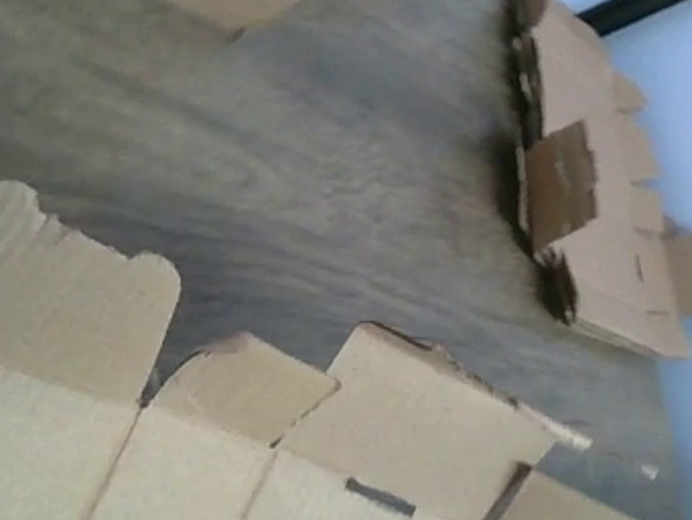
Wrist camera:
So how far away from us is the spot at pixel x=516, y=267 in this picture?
63.7 centimetres
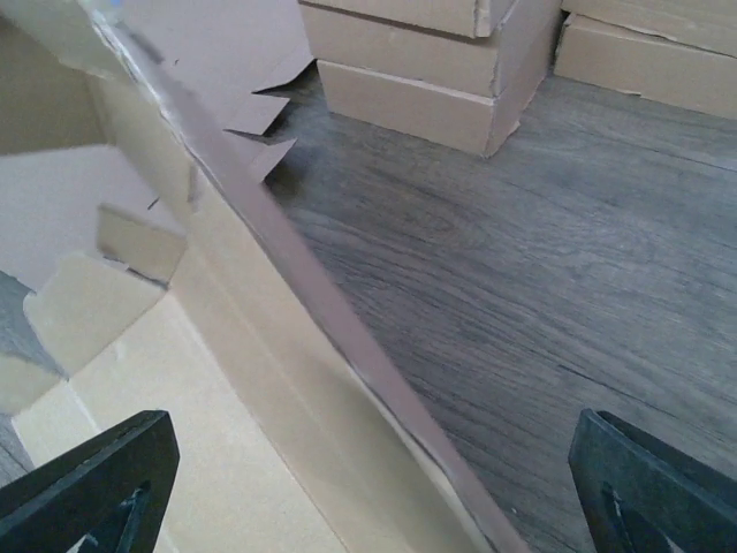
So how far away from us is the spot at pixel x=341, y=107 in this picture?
47.1 centimetres
